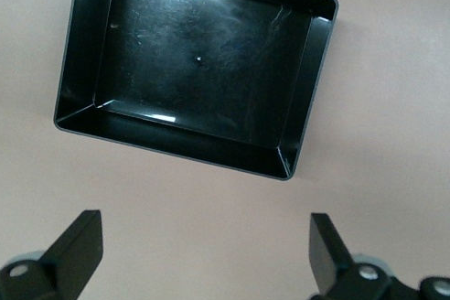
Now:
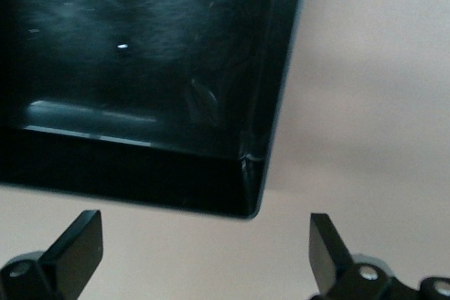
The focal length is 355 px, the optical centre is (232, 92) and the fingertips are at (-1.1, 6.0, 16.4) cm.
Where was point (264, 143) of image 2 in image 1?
[297, 136]
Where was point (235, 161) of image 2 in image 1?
[272, 149]
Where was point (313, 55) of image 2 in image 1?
[333, 76]
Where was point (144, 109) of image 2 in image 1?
[208, 105]
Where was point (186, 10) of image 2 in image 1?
[246, 37]
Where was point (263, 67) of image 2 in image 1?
[297, 81]
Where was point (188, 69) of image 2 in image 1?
[244, 78]
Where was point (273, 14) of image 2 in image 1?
[306, 44]
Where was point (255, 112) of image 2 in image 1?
[291, 112]
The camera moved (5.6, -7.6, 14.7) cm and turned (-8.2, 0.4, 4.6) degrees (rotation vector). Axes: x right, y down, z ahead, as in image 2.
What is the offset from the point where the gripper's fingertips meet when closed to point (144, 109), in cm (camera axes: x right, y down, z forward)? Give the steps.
In image 1: (208, 105)
Lens distortion: small
Without the rotation = (208, 105) rotated by (8.2, -0.4, -4.6) degrees = (204, 56)
Shift in x = 204 - 144 = 60 px
Pixels from centre = 204 - 232 = -28 px
Depth = (focal length * move right - pixels from centre * move ahead) / shift = (355 * 5.6 - (-28) * 14.7) / 60 = (1988 - (-411.6)) / 60 = 2399.6 / 60 = 40.0 cm
Right of the camera = (x - centre x) * depth / focal length = (144 - 232) * 40.0 / 355 = -9.9 cm
Down from the camera = (y - centre y) * depth / focal length = (109 - 92) * 40.0 / 355 = 1.9 cm
Offset = (right, down, depth) - fingertips = (-9.9, 1.9, 40.0) - (-1.1, 6.0, 16.4) = (-8.8, -4.1, 23.6) cm
Between the fingers? no
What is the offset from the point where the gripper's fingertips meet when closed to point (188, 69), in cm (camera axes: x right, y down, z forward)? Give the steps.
In image 1: (244, 78)
Lens distortion: small
Without the rotation = (244, 78) rotated by (8.2, -0.4, -4.6) degrees = (238, 26)
Shift in x = 238 - 188 = 50 px
Pixels from centre = 238 - 232 = 6 px
Depth = (focal length * move right - pixels from centre * move ahead) / shift = (355 * 5.6 - 6 * 14.7) / 50 = (1988 - 88.2) / 50 = 1899.8 / 50 = 38.0 cm
Right of the camera = (x - centre x) * depth / focal length = (188 - 232) * 38.0 / 355 = -4.7 cm
Down from the camera = (y - centre y) * depth / focal length = (69 - 92) * 38.0 / 355 = -2.5 cm
Offset = (right, down, depth) - fingertips = (-4.7, -2.5, 38.0) - (-1.1, 6.0, 16.4) = (-3.6, -8.5, 21.6) cm
Between the fingers? no
